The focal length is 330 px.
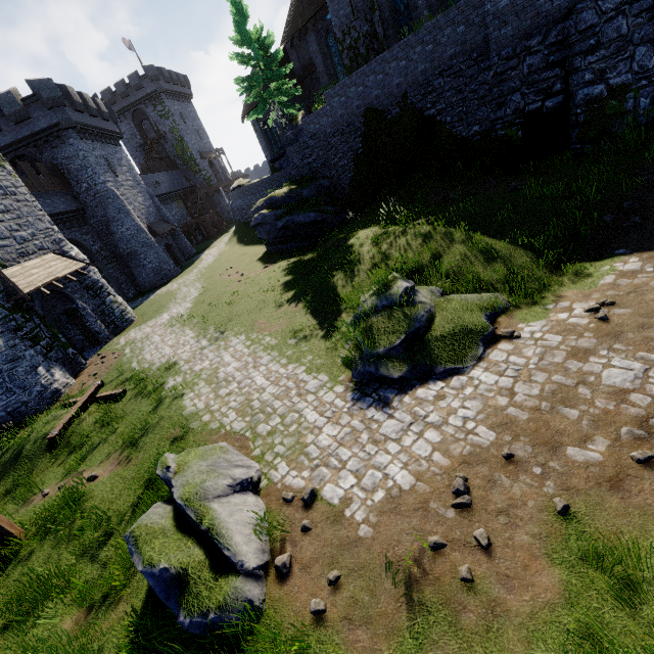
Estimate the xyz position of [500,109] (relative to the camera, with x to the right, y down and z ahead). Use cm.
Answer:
(709, -889, 1338)

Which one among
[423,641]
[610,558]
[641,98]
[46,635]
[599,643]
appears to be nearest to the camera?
[599,643]

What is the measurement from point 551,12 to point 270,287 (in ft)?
49.7

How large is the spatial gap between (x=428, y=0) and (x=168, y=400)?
23080mm

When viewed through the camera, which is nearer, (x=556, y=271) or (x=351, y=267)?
(x=556, y=271)

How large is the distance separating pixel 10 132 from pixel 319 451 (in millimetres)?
35865

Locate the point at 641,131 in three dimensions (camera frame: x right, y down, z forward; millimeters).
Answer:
(9692, -6036, 10086)

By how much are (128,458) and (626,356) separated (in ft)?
37.8

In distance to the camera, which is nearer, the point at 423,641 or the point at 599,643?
the point at 599,643

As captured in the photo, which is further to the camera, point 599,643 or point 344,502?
point 344,502

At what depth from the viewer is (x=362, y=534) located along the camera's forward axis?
4965 mm

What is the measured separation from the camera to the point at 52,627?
5.33 m

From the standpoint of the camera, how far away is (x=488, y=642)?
11.6 feet

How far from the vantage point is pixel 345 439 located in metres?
6.70

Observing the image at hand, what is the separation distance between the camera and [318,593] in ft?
14.8

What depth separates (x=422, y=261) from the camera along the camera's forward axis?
11.7 meters

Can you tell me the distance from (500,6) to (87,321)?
82.3ft

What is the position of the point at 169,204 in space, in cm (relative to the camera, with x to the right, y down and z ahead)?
(-2171, -1679, 4497)

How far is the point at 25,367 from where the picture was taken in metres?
14.3

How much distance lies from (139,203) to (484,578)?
39726 mm

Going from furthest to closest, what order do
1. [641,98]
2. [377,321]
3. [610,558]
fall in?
[641,98] > [377,321] > [610,558]

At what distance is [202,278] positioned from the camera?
26578 mm

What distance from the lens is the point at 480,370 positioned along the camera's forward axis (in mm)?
6938
